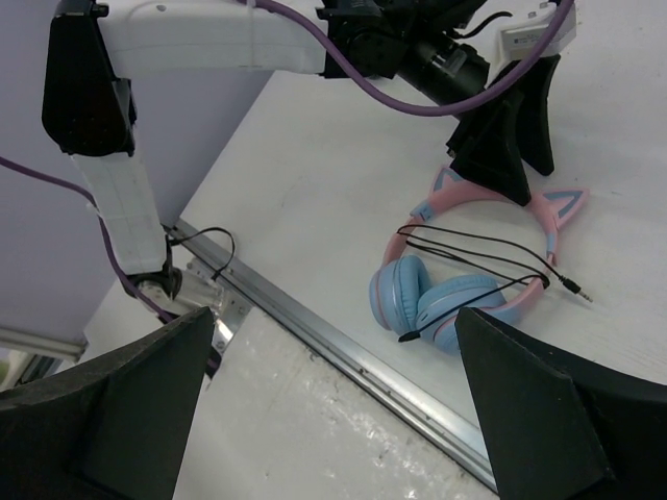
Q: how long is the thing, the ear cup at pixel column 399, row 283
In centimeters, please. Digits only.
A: 8
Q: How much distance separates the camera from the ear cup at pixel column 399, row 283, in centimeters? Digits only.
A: 41
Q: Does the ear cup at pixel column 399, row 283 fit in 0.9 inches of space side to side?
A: No
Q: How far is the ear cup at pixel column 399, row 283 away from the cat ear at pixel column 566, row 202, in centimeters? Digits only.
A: 19
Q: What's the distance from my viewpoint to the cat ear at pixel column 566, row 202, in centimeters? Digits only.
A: 41
